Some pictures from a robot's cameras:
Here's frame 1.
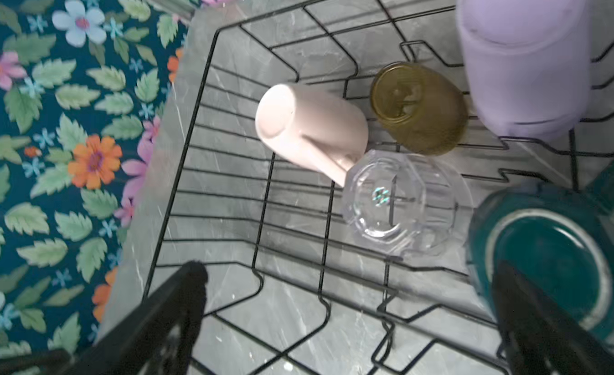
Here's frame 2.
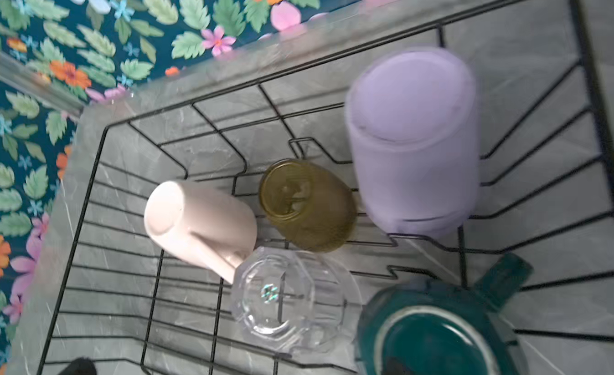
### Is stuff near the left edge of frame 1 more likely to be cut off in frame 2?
yes

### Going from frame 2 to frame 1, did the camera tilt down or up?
down

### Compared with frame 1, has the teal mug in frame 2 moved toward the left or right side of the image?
left

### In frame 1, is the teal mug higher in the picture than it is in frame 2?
yes

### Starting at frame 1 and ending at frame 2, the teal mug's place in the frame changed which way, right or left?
left

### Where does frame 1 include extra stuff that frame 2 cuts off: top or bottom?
bottom

